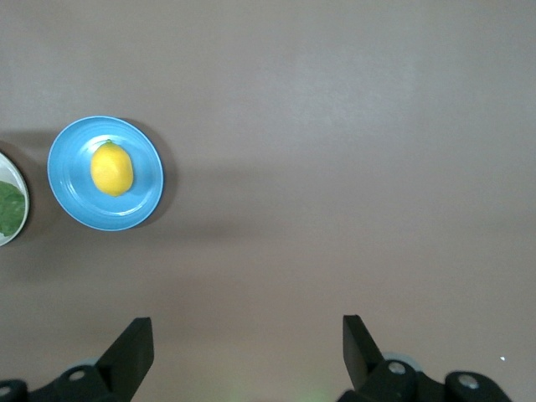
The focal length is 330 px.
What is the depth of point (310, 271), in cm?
60.4
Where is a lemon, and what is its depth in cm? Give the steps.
Pixel: (112, 175)
Endpoints: (94, 152), (129, 187)
Size in pixels = sqrt((129 - 94)^2 + (187 - 152)^2) = 49 px
True size: about 7.5 cm
Distance = focal length * true size / size in pixels = 330 * 7.5 / 49 = 50.5 cm
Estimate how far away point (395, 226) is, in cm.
58.4
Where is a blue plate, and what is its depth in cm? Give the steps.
Pixel: (97, 209)
Endpoints: (62, 130), (148, 215)
Size in pixels = sqrt((148 - 62)^2 + (215 - 130)^2) = 121 px
True size: about 19.6 cm
Distance = focal length * true size / size in pixels = 330 * 19.6 / 121 = 53.5 cm
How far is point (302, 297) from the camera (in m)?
0.61
